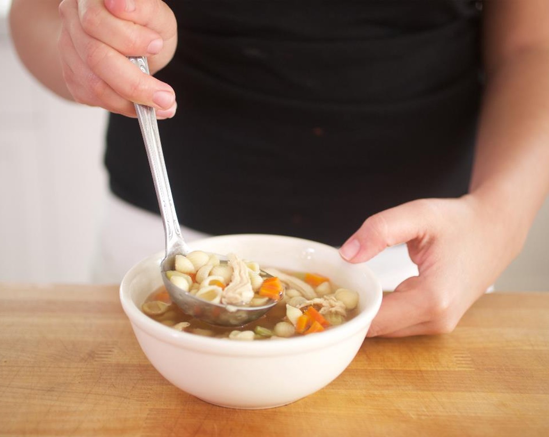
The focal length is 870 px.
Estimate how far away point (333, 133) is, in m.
0.76
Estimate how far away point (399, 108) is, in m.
0.76
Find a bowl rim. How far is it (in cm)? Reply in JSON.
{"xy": [248, 345], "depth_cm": 48.2}
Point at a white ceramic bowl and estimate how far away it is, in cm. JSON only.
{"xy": [258, 357], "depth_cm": 48.6}
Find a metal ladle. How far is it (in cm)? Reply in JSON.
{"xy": [174, 230], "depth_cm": 58.7}
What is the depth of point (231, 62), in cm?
75.1
